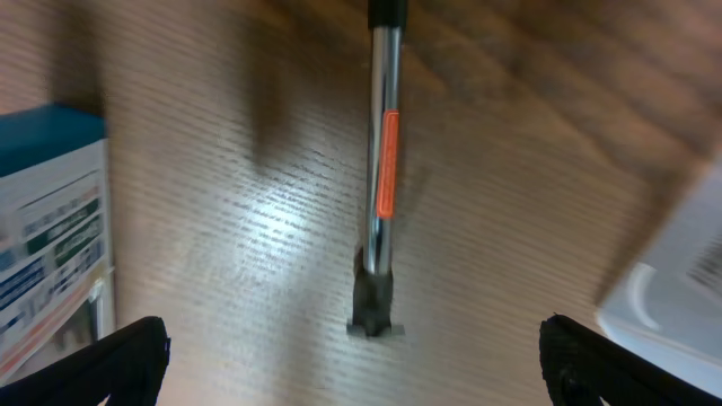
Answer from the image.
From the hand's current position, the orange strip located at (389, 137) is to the right.
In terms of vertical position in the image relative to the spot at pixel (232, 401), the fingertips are further up.
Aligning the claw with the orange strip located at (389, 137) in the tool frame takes 11 mm right and 34 mm up.
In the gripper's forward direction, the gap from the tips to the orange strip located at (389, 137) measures 63 mm.
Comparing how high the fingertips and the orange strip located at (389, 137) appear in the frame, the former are lower.
